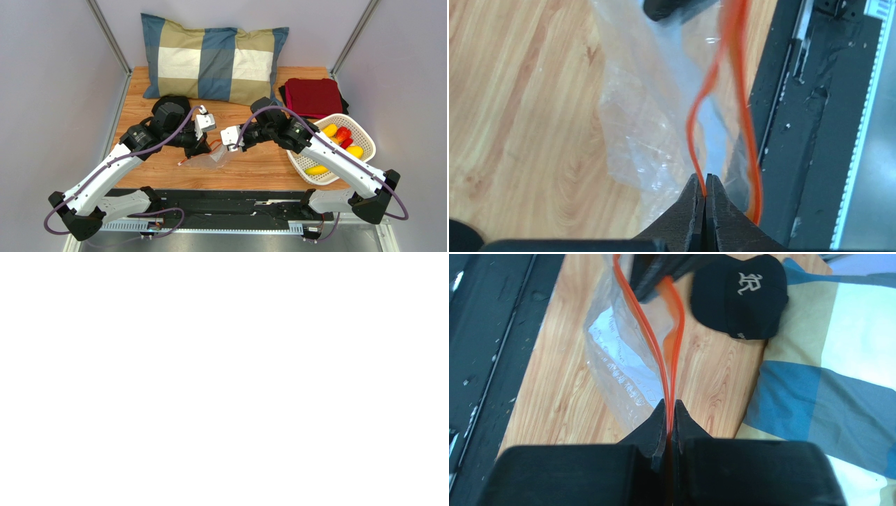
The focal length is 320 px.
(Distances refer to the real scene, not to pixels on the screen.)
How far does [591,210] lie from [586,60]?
18.0cm

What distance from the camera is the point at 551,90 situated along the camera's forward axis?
1.300 feet

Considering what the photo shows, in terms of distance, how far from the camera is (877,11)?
0.433 m

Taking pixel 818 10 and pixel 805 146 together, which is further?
pixel 818 10

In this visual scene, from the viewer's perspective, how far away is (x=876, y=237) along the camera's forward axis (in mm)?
388

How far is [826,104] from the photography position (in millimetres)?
407

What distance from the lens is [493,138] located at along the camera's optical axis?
1.264 ft

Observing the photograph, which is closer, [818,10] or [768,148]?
[768,148]

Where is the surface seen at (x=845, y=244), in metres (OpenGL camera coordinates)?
(0.224, -0.154, -0.384)

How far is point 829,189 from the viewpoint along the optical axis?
39.2cm

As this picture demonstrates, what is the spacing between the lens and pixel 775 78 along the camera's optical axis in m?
0.419

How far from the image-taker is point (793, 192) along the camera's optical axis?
0.390 m

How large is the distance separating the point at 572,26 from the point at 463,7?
122 millimetres

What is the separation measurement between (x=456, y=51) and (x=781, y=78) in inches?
15.46

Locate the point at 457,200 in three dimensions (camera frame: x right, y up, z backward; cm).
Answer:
(-23.6, -8.3, -37.4)

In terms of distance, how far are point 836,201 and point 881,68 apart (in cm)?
19.9

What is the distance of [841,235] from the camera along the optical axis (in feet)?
1.265

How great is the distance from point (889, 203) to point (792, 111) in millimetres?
183

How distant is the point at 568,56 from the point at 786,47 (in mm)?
281

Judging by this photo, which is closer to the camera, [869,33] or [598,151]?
[598,151]

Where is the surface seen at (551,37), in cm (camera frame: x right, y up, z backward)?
(-14.3, 10.5, -40.5)
